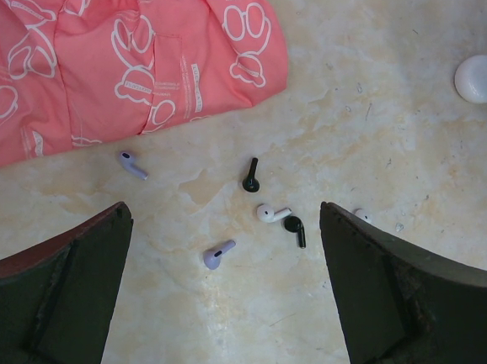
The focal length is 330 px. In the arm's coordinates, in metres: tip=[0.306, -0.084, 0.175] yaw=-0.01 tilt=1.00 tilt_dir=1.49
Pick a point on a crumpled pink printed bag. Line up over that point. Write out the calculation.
Crumpled pink printed bag: at (103, 51)
Going straight down, the gripper lands at: (212, 211)
Gap right in the picture ≈ -0.076 m
Gap up in the picture ≈ 0.105 m
Picture right, in the arm's axes = (cos(yaw), sin(yaw)) = (cos(-0.01), sin(-0.01)) = (1.000, -0.010)
Picture up, in the arm's axes = (-sin(yaw), cos(yaw)) = (0.010, 1.000)
Move = gap right × picture right + gap up × picture up = -0.076 × (1.000, -0.010) + 0.105 × (0.010, 1.000) = (-0.075, 0.106) m
New position = tip + move = (0.306, -0.084) + (-0.075, 0.106) = (0.231, 0.022) m
Distance to move = √((-0.075)² + 0.106²) = 0.130 m
Lined up to begin with (within 0.02 m)? 0.130 ≥ 0.02, so no
